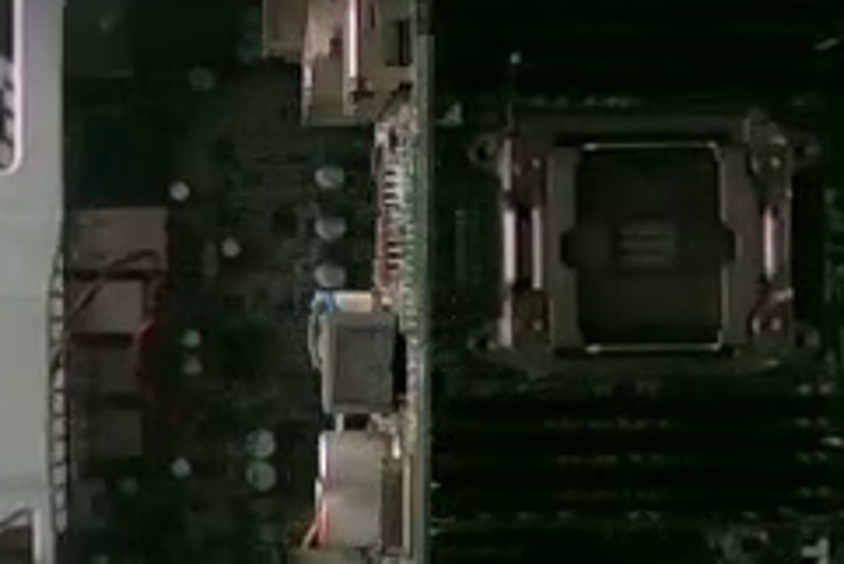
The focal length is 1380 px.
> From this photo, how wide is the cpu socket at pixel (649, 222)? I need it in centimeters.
I'd say 8.3 centimeters.
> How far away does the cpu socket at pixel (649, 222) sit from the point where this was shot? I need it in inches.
Maybe 15.7 inches.
